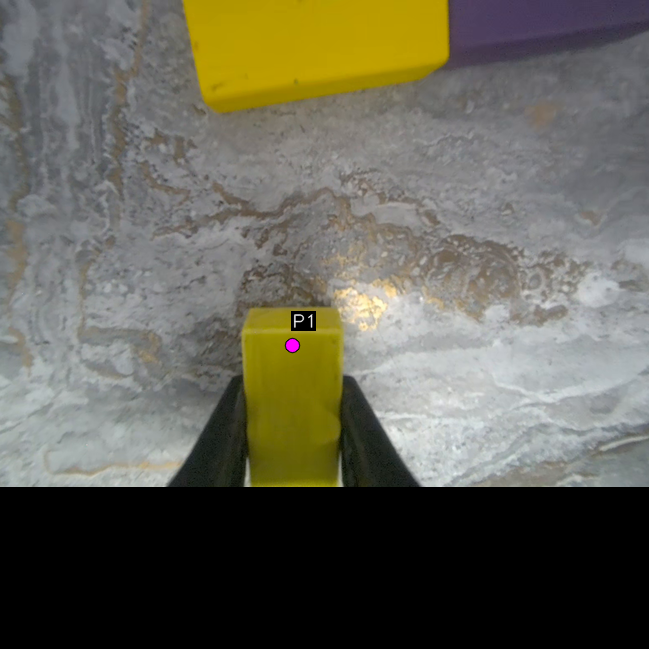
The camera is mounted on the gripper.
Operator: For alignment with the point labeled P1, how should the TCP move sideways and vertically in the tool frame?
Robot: 0.00 metres left, then 0.03 metres up
